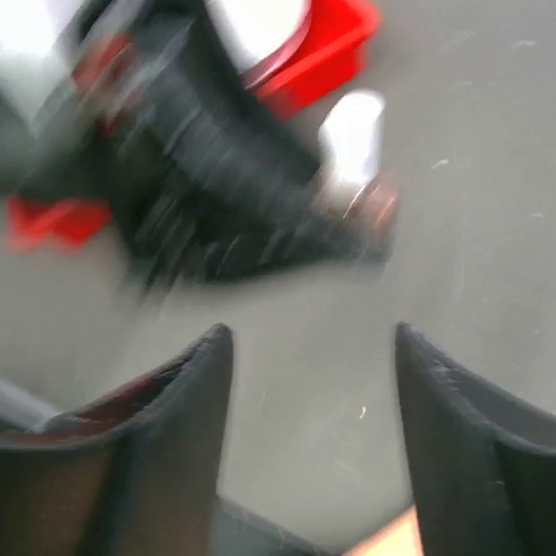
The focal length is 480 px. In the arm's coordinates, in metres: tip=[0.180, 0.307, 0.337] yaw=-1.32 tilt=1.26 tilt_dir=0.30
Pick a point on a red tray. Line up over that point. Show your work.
Red tray: at (328, 58)
Spot straight below the gripper: (372, 416)
Offset right in the picture ≈ -0.027 m
Offset up in the picture ≈ 0.350 m
Picture right, in the arm's axes = (cos(yaw), sin(yaw)) = (cos(-1.32), sin(-1.32)) = (0.248, -0.969)
Picture up, in the arm's axes = (-sin(yaw), cos(yaw)) = (0.969, 0.248)
Move = offset right × picture right + offset up × picture up = -0.027 × (0.248, -0.969) + 0.350 × (0.969, 0.248) = (0.332, 0.113) m
Goal = tip + move = (0.180, 0.307) + (0.332, 0.113) = (0.512, 0.420) m
Distance to move = √(0.332² + 0.113²) = 0.351 m
Lined up already (within 0.02 m)? 0.351 ≥ 0.02, so no
